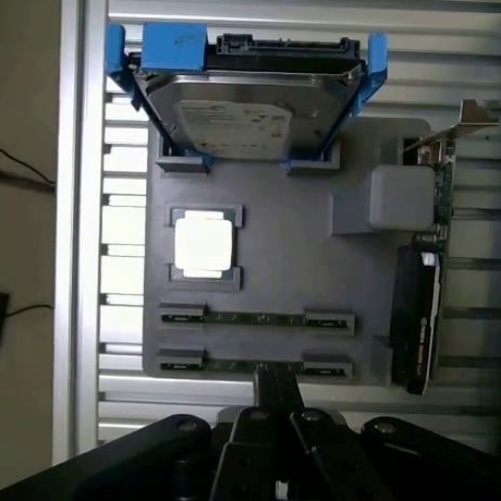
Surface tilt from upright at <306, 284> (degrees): 89°
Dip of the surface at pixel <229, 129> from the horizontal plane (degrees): 88°
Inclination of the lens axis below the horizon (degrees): 89°
